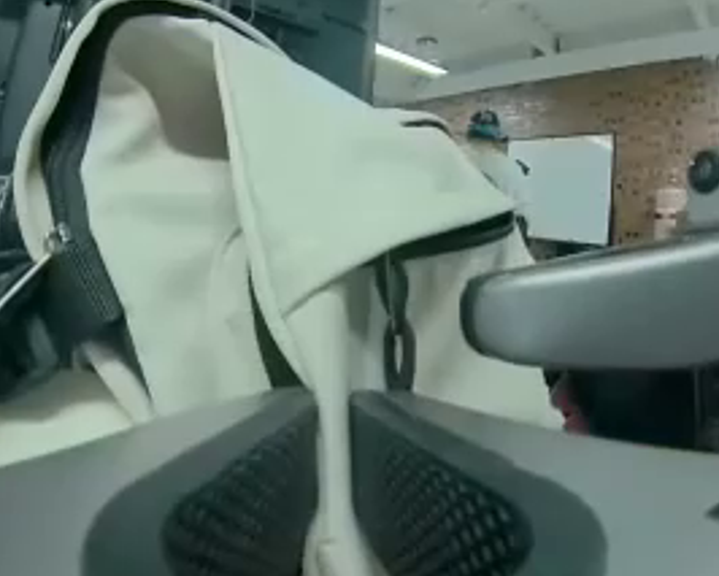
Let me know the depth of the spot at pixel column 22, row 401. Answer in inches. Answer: Close to 4.4 in.
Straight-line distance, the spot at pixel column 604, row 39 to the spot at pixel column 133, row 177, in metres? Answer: Around 5.171 m, point to point.
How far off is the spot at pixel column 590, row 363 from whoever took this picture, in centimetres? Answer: Maybe 10.3 cm.
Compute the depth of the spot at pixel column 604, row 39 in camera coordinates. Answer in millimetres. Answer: The camera is 3596 mm from the spot at pixel column 604, row 39.
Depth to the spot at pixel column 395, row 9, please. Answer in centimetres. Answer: 344.2 cm from the camera.
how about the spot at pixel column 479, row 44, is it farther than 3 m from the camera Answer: yes
